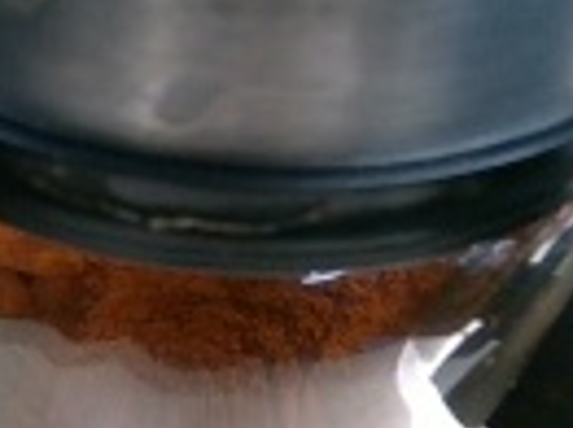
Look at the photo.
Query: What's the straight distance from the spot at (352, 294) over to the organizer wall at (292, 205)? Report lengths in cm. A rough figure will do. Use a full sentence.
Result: I can't tell, because I don't see any organizer wall.
Query: What's the distance to the spot at (2, 67) from the camera position? Report lengths in cm. A rough figure will do. Tell me briefly.
Result: The depth is 5 cm.
Query: is there a jar here
Answer yes or no.
Result: Yes.
